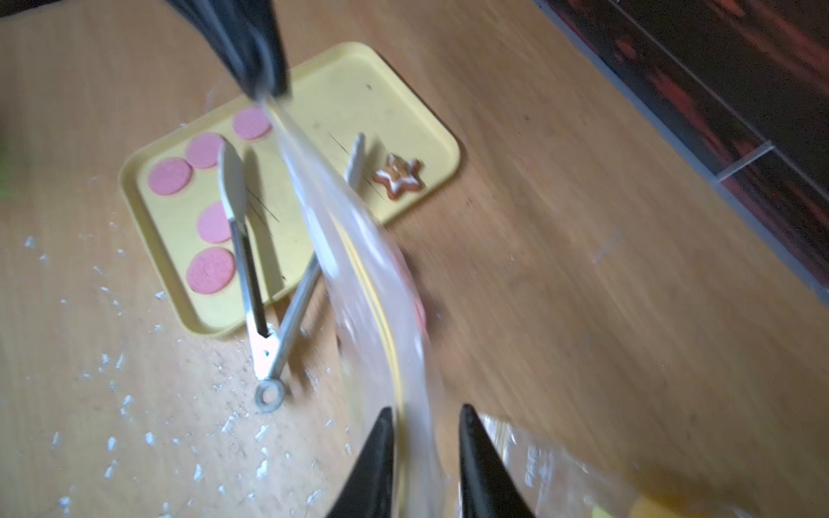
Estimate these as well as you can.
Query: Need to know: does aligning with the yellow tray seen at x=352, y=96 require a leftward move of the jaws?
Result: yes
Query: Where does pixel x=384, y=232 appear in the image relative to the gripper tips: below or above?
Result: above
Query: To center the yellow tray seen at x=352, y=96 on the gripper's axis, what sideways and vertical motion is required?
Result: 8.4 cm to the left; 9.3 cm up
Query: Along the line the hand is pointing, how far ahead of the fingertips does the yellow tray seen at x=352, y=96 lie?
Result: 32.8 cm
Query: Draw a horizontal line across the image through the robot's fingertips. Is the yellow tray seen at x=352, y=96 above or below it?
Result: above
